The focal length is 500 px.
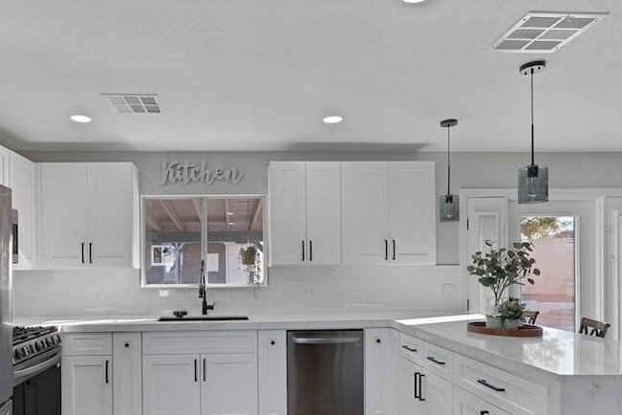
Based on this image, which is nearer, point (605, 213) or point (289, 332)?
point (289, 332)

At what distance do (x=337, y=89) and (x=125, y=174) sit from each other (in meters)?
2.12

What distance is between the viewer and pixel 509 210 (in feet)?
16.8

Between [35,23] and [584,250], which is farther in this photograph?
[584,250]

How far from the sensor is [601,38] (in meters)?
2.59

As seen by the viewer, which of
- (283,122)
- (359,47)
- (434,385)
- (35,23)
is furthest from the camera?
(283,122)

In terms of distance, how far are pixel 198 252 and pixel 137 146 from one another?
3.69 feet

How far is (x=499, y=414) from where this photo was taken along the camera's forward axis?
2362mm

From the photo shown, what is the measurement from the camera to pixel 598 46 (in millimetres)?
2686

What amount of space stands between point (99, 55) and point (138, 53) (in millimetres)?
201

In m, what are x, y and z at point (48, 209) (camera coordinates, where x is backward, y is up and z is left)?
(-4.06, -0.02, 2.27)

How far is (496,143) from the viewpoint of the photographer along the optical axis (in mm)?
4771

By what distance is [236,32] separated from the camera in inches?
90.7

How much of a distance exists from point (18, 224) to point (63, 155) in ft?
3.49

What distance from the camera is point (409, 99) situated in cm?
344

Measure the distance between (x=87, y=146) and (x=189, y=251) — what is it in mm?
1344

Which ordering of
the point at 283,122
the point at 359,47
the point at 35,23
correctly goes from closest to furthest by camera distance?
the point at 35,23 < the point at 359,47 < the point at 283,122

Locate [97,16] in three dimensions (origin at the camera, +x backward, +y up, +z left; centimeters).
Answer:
(-207, 80, 91)

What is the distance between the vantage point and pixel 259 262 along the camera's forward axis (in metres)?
4.65

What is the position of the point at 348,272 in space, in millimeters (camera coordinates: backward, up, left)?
(-4772, -624, -341)

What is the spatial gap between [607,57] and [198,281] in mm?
3429

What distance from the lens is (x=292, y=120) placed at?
12.4ft

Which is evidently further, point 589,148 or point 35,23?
point 589,148
